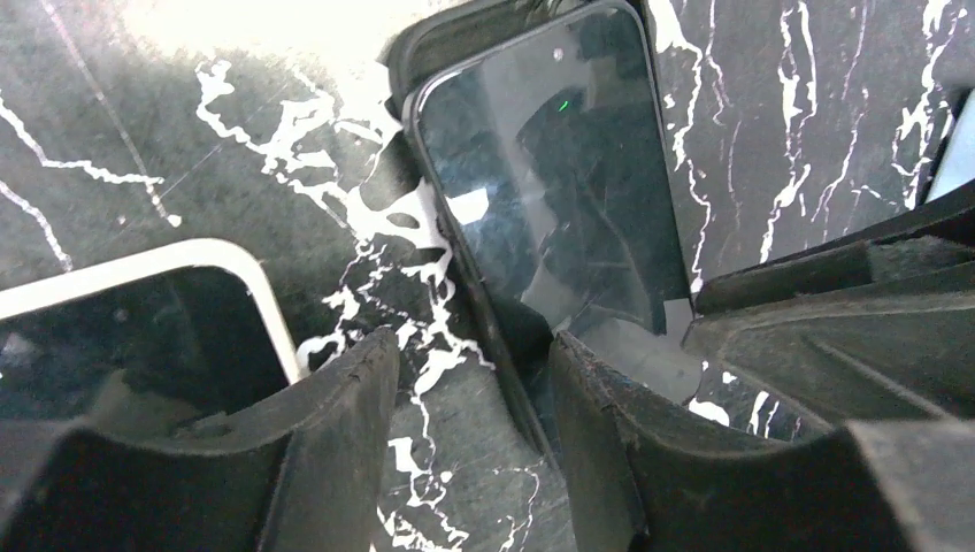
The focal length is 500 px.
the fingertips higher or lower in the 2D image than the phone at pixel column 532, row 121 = lower
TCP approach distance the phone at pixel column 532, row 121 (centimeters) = 3
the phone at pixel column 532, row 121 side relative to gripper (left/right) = right
